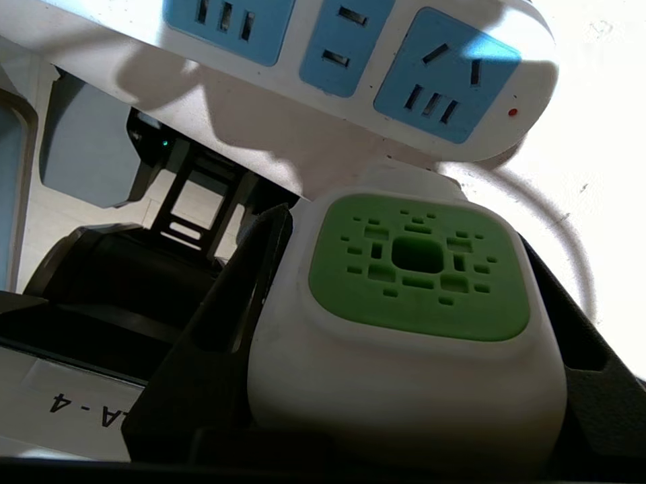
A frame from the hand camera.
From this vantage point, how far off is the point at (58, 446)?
About 258 mm.
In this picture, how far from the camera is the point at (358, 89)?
About 149 mm.
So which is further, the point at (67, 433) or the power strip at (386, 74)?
The point at (67, 433).
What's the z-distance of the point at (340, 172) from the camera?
About 204 mm.
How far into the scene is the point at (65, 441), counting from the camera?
About 256 mm.
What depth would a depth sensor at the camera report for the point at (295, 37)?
About 140 mm.
